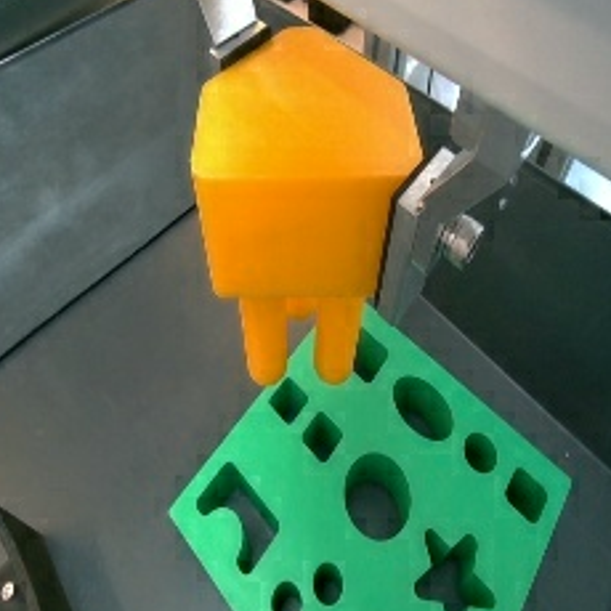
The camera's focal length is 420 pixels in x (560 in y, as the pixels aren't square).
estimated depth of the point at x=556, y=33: 6.1cm
